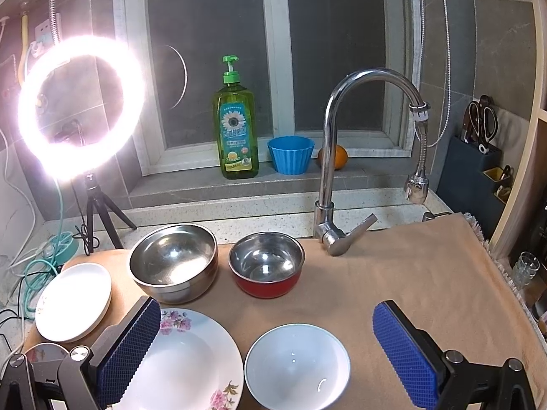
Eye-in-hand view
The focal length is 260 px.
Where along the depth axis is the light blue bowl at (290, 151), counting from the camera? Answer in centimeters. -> ~55.0 cm
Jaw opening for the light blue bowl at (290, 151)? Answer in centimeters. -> ~9.1 cm
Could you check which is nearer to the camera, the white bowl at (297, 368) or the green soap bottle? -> the white bowl
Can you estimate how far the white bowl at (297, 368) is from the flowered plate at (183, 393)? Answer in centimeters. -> ~14.4 cm
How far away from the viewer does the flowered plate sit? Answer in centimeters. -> ~26.2 cm
